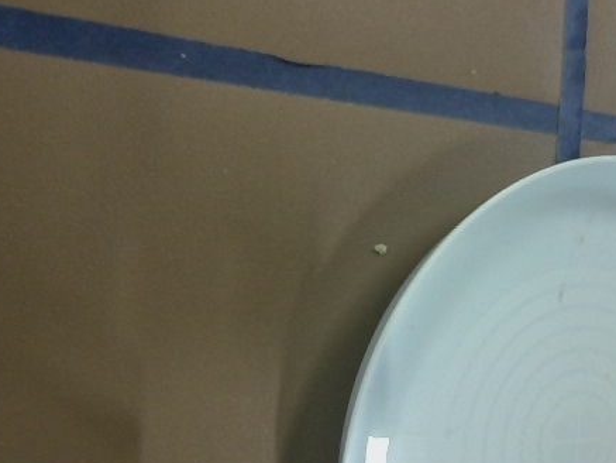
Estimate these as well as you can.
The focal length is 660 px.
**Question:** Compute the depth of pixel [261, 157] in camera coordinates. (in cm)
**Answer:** 17.5

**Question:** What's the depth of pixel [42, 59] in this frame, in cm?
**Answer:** 15.6

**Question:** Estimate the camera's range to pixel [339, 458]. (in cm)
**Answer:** 18.7

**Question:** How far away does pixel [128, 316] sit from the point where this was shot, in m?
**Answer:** 0.166

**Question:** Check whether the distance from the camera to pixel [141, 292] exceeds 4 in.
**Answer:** yep

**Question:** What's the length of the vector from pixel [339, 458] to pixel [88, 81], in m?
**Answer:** 0.119

